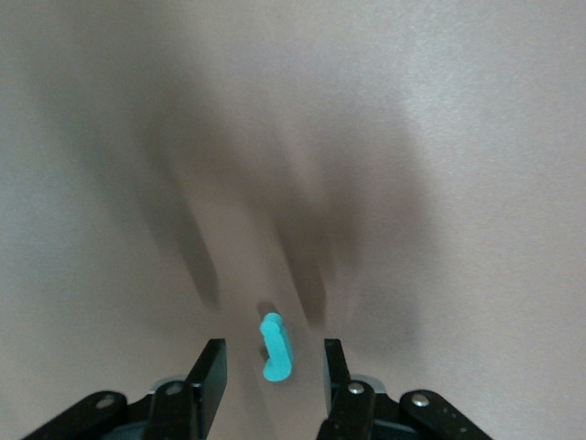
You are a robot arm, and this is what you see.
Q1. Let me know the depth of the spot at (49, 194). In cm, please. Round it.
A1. about 17 centimeters

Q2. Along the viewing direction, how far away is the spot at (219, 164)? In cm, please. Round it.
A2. about 16 centimeters

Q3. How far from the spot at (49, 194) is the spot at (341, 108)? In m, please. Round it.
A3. about 0.15 meters

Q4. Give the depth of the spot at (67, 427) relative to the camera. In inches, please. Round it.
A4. about 4 inches

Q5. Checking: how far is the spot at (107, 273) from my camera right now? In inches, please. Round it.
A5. about 7 inches

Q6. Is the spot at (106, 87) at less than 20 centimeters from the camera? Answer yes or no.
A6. yes

